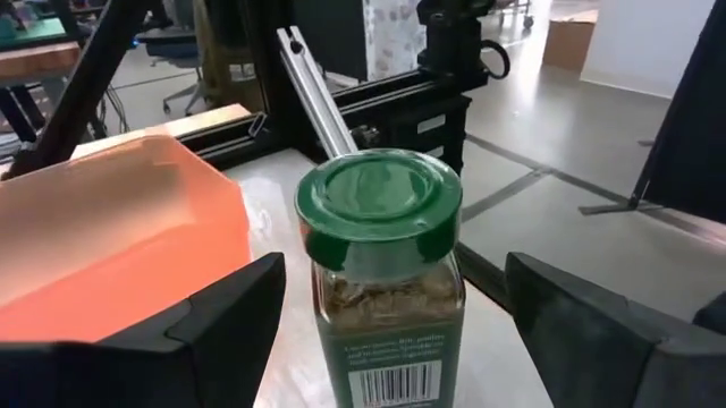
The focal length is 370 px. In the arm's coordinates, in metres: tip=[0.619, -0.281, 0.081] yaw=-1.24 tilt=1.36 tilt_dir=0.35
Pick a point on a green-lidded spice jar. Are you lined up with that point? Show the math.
Green-lidded spice jar: at (380, 272)
Where the gripper would land if it went straight down: (399, 271)
Error right in the picture ≈ -0.005 m
Error up in the picture ≈ -0.014 m
Picture right, in the arm's axes = (cos(yaw), sin(yaw)) = (cos(-1.24), sin(-1.24)) = (0.325, -0.946)
Picture up, in the arm's axes = (-sin(yaw), cos(yaw)) = (0.946, 0.325)
Move = error right * picture right + error up * picture up = -0.005 * (0.325, -0.946) + (-0.014) * (0.946, 0.325) = (-0.015, 0.000) m
Target = tip + move = (0.619, -0.281) + (-0.015, 0.000) = (0.604, -0.281) m
Length of the move = sqrt((-0.015)^2 + 0.000^2) = 0.015 m
Lined up (within 0.02 m)? 0.015 < 0.02, so yes
